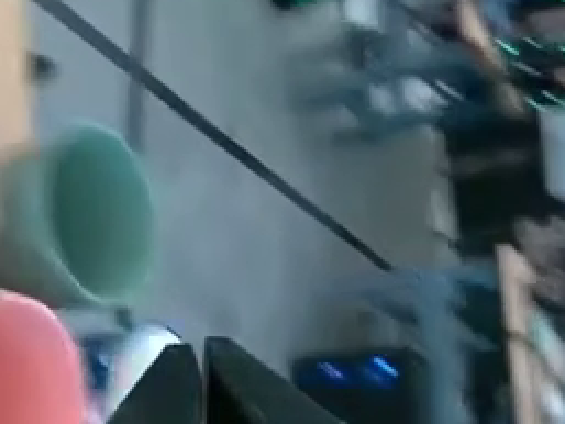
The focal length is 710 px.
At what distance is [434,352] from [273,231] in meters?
0.75

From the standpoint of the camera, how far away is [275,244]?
290.7 cm

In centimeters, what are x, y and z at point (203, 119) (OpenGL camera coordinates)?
(-29.0, 33.0, -257.4)

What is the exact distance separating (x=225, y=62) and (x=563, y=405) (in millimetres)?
1807

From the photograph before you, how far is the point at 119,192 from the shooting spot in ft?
1.19

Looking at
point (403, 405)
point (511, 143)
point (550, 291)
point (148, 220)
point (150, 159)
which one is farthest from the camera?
point (511, 143)

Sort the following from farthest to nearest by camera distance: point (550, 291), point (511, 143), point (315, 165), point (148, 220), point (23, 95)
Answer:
point (511, 143)
point (315, 165)
point (550, 291)
point (23, 95)
point (148, 220)

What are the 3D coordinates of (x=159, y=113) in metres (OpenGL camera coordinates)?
(-0.404, 0.324, -2.315)

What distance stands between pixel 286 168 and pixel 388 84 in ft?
1.94

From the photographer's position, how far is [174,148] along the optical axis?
237.3cm

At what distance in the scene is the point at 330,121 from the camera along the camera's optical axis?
368.4cm

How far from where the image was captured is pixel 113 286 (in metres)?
0.33

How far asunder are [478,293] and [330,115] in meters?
1.20

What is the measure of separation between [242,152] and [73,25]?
95.4cm

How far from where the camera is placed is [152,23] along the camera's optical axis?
2383mm

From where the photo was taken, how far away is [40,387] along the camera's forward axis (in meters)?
0.29

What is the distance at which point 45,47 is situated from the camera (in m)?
1.87

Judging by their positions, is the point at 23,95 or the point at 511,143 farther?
the point at 511,143

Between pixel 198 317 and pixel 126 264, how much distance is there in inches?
78.89

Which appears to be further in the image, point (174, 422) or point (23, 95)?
point (23, 95)

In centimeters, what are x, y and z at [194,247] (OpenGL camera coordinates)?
(-29.6, -11.6, -236.7)

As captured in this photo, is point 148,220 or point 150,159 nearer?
point 148,220

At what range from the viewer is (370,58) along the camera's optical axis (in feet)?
11.10
